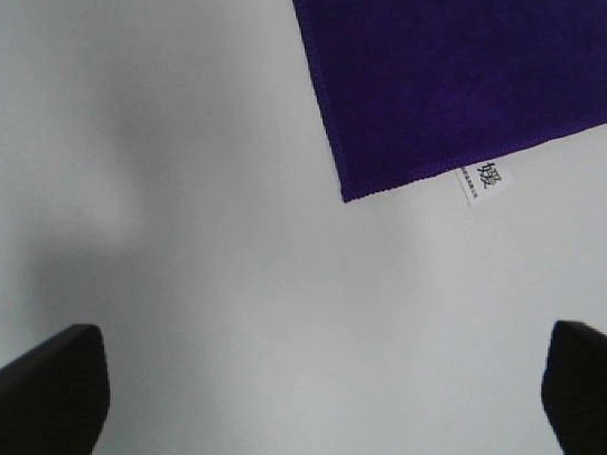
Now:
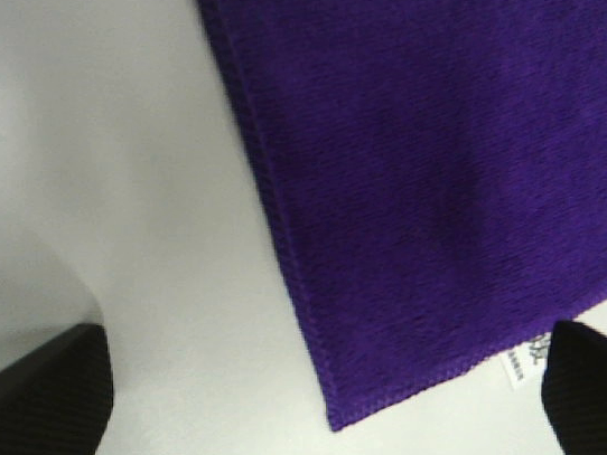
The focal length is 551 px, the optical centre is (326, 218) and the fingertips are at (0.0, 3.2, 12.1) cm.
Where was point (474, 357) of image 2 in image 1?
[438, 165]
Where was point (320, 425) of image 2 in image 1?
[337, 196]
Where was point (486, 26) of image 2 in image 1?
out of view
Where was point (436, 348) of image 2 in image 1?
[413, 154]
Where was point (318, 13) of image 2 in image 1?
out of view
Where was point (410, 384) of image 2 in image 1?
[396, 177]
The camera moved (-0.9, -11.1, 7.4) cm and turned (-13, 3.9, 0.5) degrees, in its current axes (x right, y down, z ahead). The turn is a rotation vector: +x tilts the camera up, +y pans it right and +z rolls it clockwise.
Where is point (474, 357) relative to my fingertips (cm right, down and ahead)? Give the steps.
In image 1: (438, 165)
Lens distortion: small
Without the rotation = (438, 165) rotated by (13, -3.9, -0.5) degrees = (403, 34)
Shift in y = 34 − 357 = -323 px
Pixels from centre = 34 − 218 = -184 px
Depth = (focal length × move down − pixels from centre × move ahead) / shift = (551 × (-11.1) − (-184) × 7.4) / (-323) = (-6116.1 − (-1361.6)) / (-323) = -4754.5 / (-323) = 14.7 cm
Right of the camera = (x − centre x) × depth / focal length = (474 − 326) × 14.7 / 551 = 3.9 cm
Down from the camera = (y − centre y) × depth / focal length = (357 − 218) × 14.7 / 551 = 3.7 cm
From the fingertips = (right, down, depth) − fingertips = (3.9, 3.7, 14.7) − (0.0, 3.2, 12.1) = (3.9, 0.5, 2.6) cm
Is that point where the fingertips would close? no
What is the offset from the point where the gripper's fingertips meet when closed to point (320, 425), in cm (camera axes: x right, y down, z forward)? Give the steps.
In image 1: (337, 196)
Lens distortion: small
Without the rotation = (337, 196) rotated by (13, -3.9, -0.5) degrees = (298, 67)
Shift in y = 67 − 425 = -358 px
Pixels from centre = 67 − 218 = -151 px
Depth = (focal length × move down − pixels from centre × move ahead) / shift = (551 × (-11.1) − (-151) × 7.4) / (-358) = (-6116.1 − (-1117.4)) / (-358) = -4998.7 / (-358) = 14.0 cm
Right of the camera = (x − centre x) × depth / focal length = (320 − 326) × 14.0 / 551 = -0.2 cm
Down from the camera = (y − centre y) × depth / focal length = (425 − 218) × 14.0 / 551 = 5.3 cm
From the fingertips = (right, down, depth) − fingertips = (-0.2, 5.3, 14.0) − (0.0, 3.2, 12.1) = (-0.2, 2.1, 1.9) cm
Is that point where the fingertips would close? no
